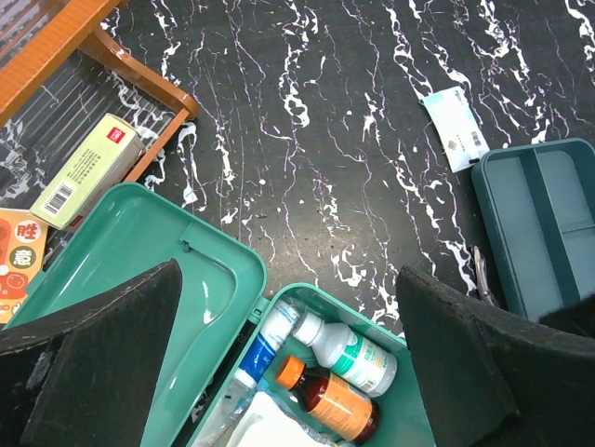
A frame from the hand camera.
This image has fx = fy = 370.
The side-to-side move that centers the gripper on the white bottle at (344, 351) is 0.051m right.
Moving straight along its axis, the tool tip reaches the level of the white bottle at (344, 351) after 0.047m.
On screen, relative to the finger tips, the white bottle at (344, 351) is lower.
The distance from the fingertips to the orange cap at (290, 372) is 0.218m.
